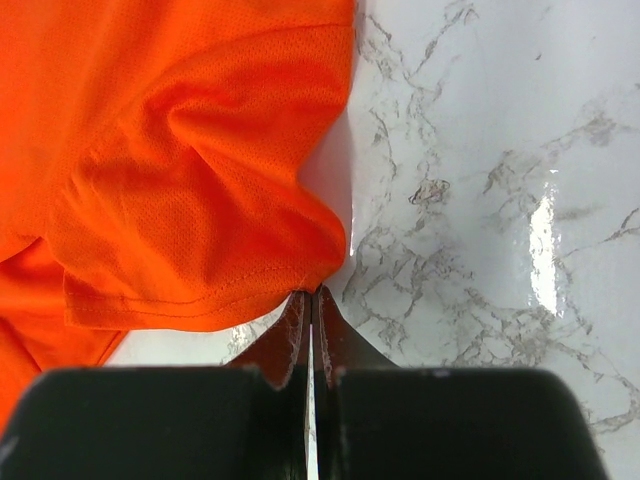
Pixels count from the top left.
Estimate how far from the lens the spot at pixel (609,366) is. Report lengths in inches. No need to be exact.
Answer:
5
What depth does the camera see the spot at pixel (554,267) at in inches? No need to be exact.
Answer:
5
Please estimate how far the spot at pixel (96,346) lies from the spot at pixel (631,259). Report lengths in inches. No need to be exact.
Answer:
9
